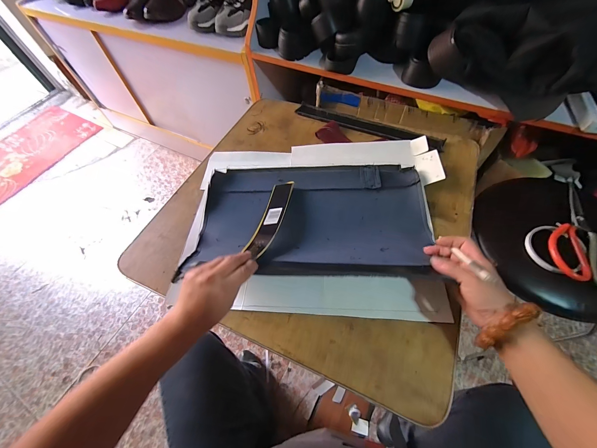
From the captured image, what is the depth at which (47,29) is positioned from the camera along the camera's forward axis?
114.1 centimetres

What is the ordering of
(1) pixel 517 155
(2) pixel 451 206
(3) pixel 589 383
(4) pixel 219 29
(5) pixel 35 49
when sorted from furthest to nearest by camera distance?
(5) pixel 35 49 → (4) pixel 219 29 → (1) pixel 517 155 → (2) pixel 451 206 → (3) pixel 589 383

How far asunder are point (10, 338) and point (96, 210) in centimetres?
59.1

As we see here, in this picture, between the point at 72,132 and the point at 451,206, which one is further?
the point at 72,132

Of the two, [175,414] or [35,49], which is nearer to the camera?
[175,414]

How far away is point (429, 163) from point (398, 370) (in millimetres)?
413

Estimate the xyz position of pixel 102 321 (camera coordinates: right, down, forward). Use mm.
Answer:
(-756, 378, 990)

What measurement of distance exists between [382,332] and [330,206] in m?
0.250

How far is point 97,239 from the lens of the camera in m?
1.159

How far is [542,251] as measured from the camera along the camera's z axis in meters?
0.432

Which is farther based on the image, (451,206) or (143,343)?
(451,206)

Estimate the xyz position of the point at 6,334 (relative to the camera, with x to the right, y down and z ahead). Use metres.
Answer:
(-1.146, 0.434, 1.008)

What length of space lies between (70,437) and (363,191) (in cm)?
53.8

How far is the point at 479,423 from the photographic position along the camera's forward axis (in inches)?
16.07

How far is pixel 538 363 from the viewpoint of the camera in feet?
0.898

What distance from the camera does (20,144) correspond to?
161.1 cm

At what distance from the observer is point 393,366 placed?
1.215ft

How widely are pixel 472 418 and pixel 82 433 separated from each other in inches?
20.84

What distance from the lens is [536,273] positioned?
0.441 metres

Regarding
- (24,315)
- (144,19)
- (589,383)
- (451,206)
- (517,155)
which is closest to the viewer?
(589,383)

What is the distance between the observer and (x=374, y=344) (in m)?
0.387

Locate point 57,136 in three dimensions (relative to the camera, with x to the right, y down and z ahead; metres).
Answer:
(-1.509, -0.549, 1.609)

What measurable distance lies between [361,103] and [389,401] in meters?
0.649
